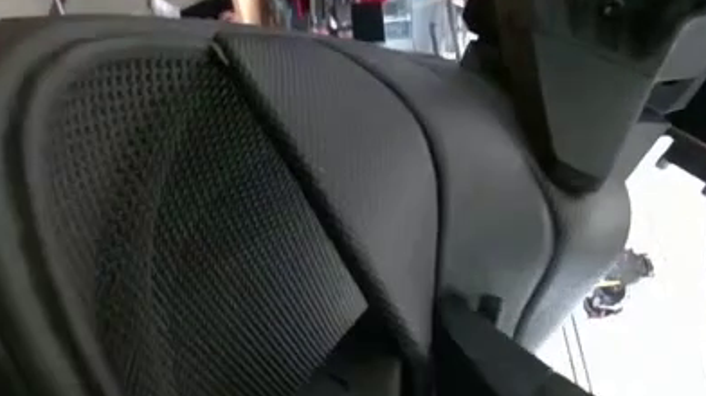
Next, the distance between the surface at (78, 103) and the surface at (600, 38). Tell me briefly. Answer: Looks like 11.6 cm.
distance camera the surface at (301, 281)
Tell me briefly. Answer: I'd say 10.4 cm.
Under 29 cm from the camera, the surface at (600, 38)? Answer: Yes.
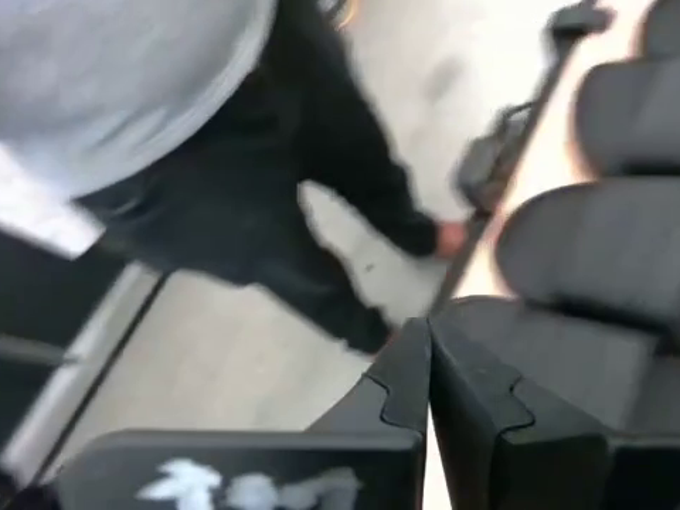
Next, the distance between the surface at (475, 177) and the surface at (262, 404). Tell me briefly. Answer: Looks like 127.2 cm.
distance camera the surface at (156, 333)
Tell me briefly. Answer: I'd say 190.5 cm.
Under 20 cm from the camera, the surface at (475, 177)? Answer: No.
